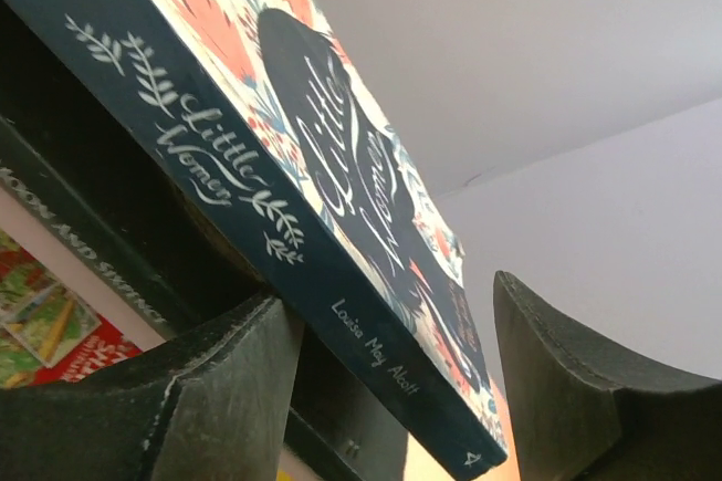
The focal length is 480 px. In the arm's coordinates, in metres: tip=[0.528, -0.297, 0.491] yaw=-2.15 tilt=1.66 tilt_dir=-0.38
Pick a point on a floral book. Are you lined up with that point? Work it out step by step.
Floral book: pixel (188, 32)
Where the gripper would land if it went straight down: (399, 281)
Error right in the picture ≈ -0.087 m
Error up in the picture ≈ -0.006 m (as if seen from straight overhead; perspective puts the point's pixel above the landing spot)
Picture right, in the arm's axes = (cos(yaw), sin(yaw)) = (cos(-2.15), sin(-2.15)) = (-0.547, -0.837)
Picture up, in the arm's axes = (-sin(yaw), cos(yaw)) = (0.837, -0.547)
Move = error right × picture right + error up × picture up = -0.087 × (-0.547, -0.837) + (-0.006) × (0.837, -0.547) = (0.043, 0.076) m
Target = tip + move = (0.528, -0.297) + (0.043, 0.076) = (0.571, -0.221) m
Length of the move = √(0.043² + 0.076²) = 0.087 m
Lined up (within 0.02 m)? 0.087 ≥ 0.02, so no
